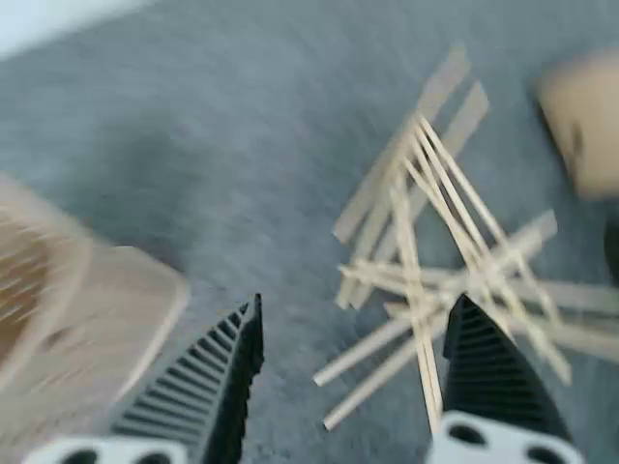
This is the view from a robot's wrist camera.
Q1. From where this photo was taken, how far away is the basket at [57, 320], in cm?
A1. 17.5

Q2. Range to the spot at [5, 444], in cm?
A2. 17.9

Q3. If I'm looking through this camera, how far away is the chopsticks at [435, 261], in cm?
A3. 30.0

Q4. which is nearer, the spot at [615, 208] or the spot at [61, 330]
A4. spot at [61, 330]

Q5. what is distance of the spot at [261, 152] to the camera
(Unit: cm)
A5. 32.0

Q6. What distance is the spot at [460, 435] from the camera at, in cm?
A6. 7.4

